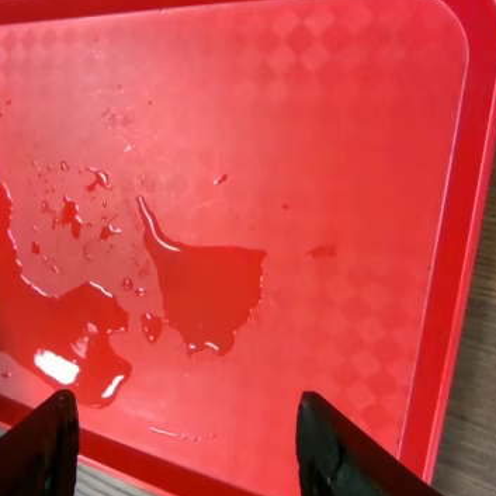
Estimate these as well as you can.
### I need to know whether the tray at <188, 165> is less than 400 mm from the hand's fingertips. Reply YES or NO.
YES.

